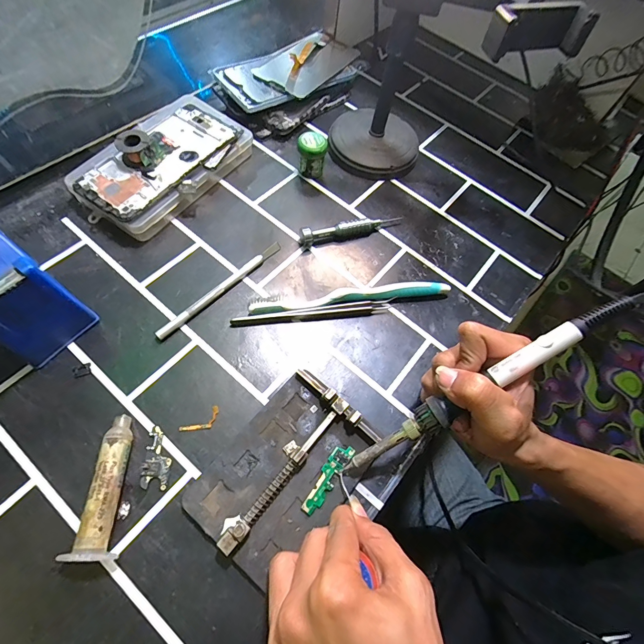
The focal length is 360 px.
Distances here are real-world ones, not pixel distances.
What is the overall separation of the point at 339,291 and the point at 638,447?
1340 millimetres

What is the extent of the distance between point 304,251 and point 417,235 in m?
0.124

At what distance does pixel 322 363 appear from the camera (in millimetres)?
309

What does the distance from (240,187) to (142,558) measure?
0.339m

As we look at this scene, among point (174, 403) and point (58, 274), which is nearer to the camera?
point (174, 403)

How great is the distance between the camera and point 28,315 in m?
0.252

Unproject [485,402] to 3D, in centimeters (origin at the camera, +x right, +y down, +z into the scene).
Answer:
(9.7, 4.8, 21.4)

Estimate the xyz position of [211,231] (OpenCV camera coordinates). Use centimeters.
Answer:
(-11.0, -9.0, 35.9)

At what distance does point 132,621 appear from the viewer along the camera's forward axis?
0.720 feet

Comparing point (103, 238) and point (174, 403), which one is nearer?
point (174, 403)

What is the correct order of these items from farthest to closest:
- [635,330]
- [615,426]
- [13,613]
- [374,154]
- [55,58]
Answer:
[635,330]
[615,426]
[374,154]
[55,58]
[13,613]

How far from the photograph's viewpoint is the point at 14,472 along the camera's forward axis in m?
0.249

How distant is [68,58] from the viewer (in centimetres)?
31.4

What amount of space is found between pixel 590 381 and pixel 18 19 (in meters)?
1.537

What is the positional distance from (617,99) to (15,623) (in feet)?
2.614

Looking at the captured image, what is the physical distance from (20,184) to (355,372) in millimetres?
380

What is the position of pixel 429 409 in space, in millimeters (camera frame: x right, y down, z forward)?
(71, 58, 239)

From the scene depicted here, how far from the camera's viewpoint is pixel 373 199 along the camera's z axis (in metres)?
0.402

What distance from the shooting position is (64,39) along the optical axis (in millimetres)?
306

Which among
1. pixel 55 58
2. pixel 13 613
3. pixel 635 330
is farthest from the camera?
pixel 635 330

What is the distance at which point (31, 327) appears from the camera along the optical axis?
0.258 metres

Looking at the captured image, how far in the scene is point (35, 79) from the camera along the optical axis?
1.003 feet

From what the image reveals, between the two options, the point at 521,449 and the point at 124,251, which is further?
the point at 124,251
